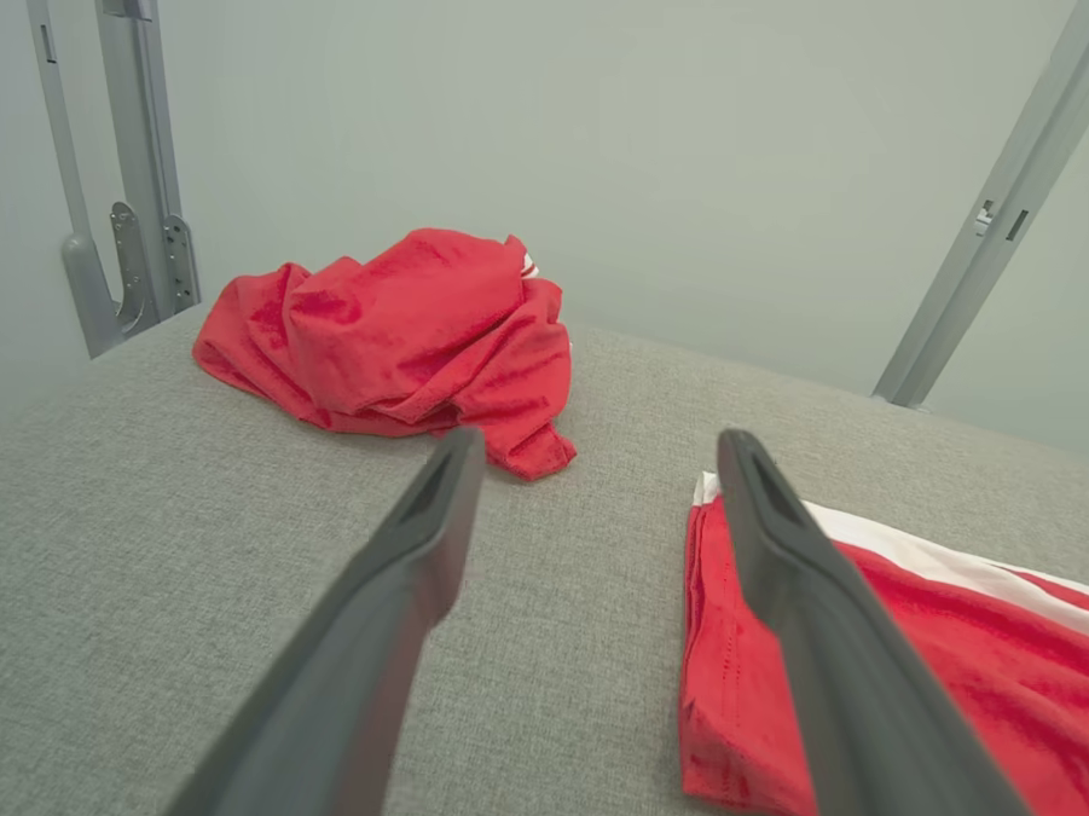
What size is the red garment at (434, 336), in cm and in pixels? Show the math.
Physical span ~ 19.5 cm
Endpoints: (229, 285), (569, 370)
Span in the image = sqrt((569 - 229)**2 + (370 - 285)**2) = 350 px
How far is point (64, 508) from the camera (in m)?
0.230
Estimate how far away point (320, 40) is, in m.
0.643
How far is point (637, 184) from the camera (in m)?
0.679
